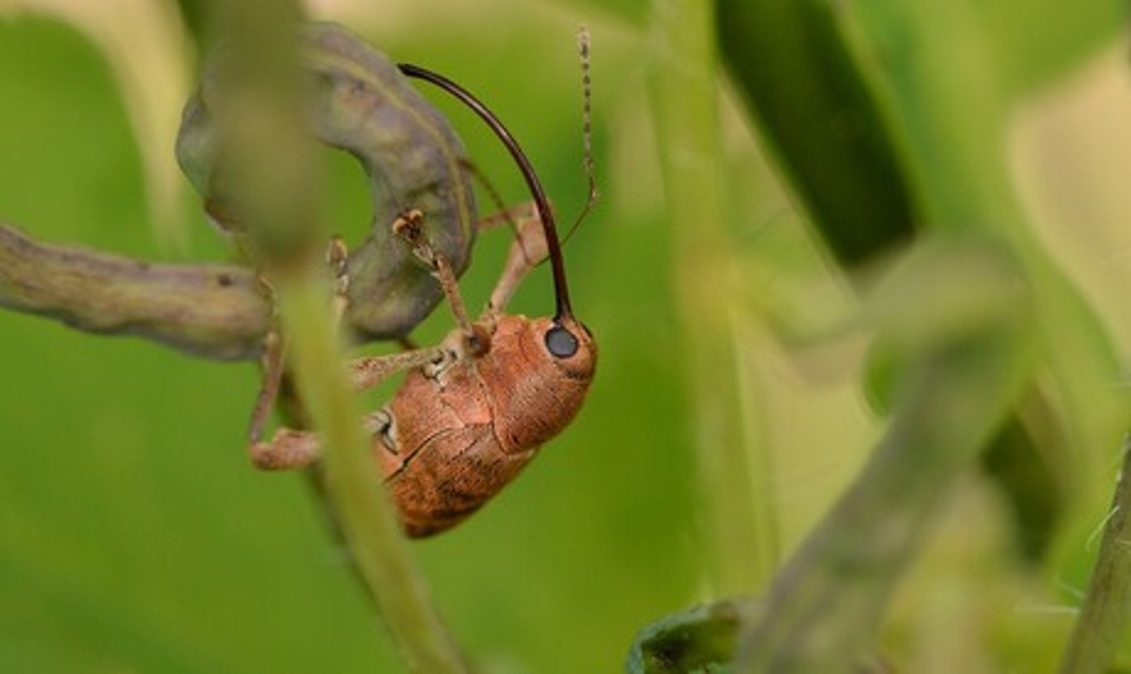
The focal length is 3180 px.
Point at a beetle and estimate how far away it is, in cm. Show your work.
Position in the image: (468, 372)
Opposite edges: (404, 530), (586, 43)
Size in pixels = sqrt((586 - 404)**2 + (530 - 43)**2) = 520 px
Physical size ~ 1.2 cm
Distance = focal length * physical size / size in pixels = 3180 * 1.2 / 520 = 7.3 cm
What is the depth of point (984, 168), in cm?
9.1
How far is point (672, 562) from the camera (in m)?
0.092
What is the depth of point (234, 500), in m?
0.096
